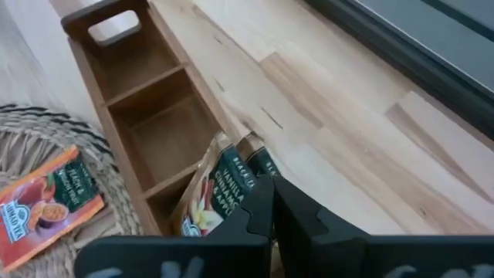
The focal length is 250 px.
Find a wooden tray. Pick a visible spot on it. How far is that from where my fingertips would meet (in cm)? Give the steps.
Where the fingertips would meet: pixel (272, 183), depth ≈ 10.9 cm
Wooden tray: pixel (162, 114), depth ≈ 22.0 cm
Forward = object depth − fingertip depth = 22.0 − 10.9 = 11.1 cm
Right of the fingertips ≈ -8.6 cm
Down from the fingertips ≈ -4.1 cm
Total distance = √(forward² + right² + down²) = √(11.1² + (-8.6)² + (-4.1)²) = 14.6 cm
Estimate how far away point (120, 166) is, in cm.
16.2
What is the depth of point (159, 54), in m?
0.24
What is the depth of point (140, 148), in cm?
20.9
